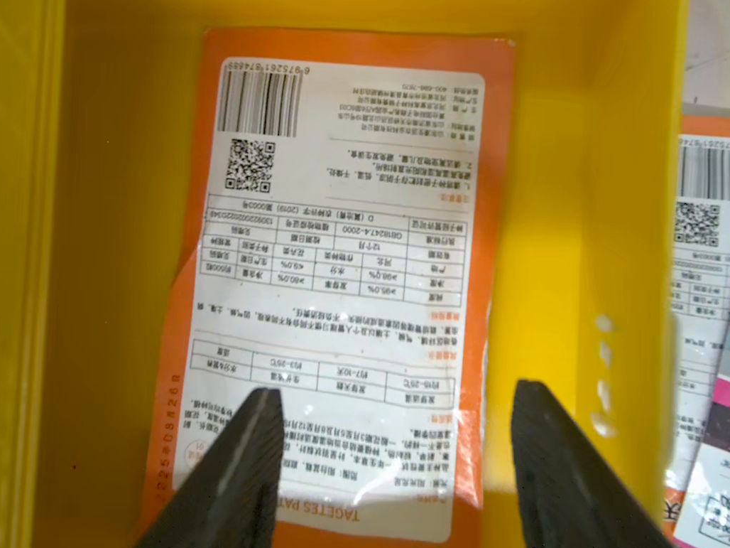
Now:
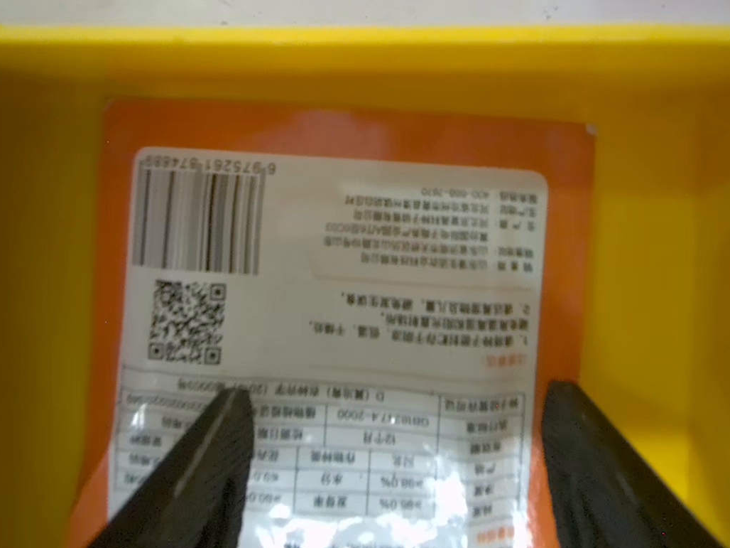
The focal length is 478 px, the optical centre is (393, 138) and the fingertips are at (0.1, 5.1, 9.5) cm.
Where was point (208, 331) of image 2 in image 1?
[263, 171]
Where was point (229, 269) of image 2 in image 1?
[278, 133]
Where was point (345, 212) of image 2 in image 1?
[352, 98]
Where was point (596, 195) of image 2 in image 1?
[519, 91]
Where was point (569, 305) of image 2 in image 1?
[498, 162]
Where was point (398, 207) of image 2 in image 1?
[386, 95]
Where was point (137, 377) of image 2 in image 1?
[217, 200]
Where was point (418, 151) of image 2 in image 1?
[401, 59]
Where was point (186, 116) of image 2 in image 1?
[255, 37]
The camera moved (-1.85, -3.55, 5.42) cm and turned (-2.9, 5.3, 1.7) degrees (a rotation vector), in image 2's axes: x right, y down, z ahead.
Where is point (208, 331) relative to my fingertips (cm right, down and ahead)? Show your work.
Same point in image 1: (263, 171)
Lens distortion: small
Corrected for the turn = (263, 171) rotated by (2.9, -5.3, -1.7) degrees = (215, 152)
Parallax in y = 152 − 331 = -179 px
Pixels from centre = 152 − 138 = 14 px
Depth = (focal length × move down − pixels from centre × move ahead) ÷ parallax = (478 × (-3.55) − 14 × 5.42) ÷ (-179) = (-1696.9 − 75.88) ÷ (-179) = -1772.78 ÷ (-179) = 9.9 cm
Right of the camera ≈ -3.8 cm
Down from the camera ≈ 3.7 cm
From the fingertips = (right, down, depth) − fingertips = (-3.8, 3.7, 9.9) − (0.1, 5.1, 9.5) = (-3.9, -1.4, 0.4) cm
Between the fingers? maybe
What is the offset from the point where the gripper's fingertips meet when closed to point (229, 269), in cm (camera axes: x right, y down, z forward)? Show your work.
Same point in image 1: (278, 133)
Lens distortion: small
Corrected for the turn = (278, 133) rotated by (2.9, -5.3, -1.7) degrees = (229, 112)
Parallax in y = 112 − 269 = -157 px
Pixels from centre = 112 − 138 = -26 px
Depth = (focal length × move down − pixels from centre × move ahead) ÷ parallax = (478 × (-3.55) − (-26) × 5.42) ÷ (-157) = (-1696.9 − (-140.92)) ÷ (-157) = -1555.98 ÷ (-157) = 9.9 cm
Right of the camera ≈ -3.4 cm
Down from the camera ≈ 2.5 cm
From the fingertips = (right, down, depth) − fingertips = (-3.4, 2.5, 9.9) − (0.1, 5.1, 9.5) = (-3.5, -2.6, 0.4) cm
Between the fingers? no
